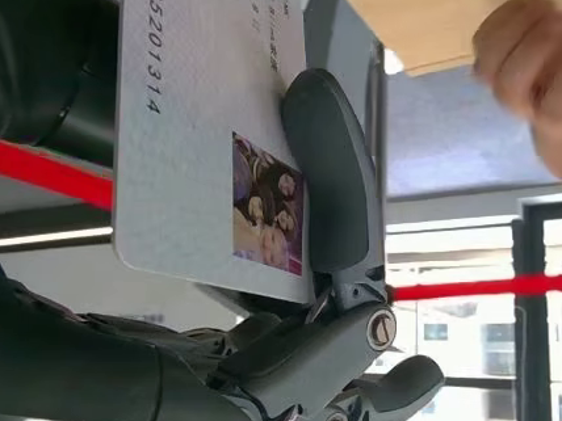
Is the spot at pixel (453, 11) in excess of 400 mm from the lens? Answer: yes
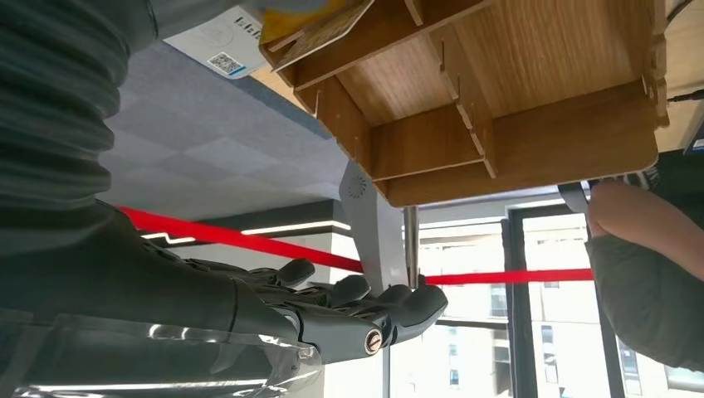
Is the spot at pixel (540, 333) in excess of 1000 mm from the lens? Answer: yes
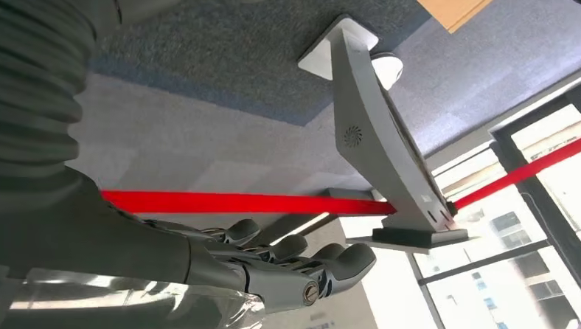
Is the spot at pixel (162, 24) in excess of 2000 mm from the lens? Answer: no
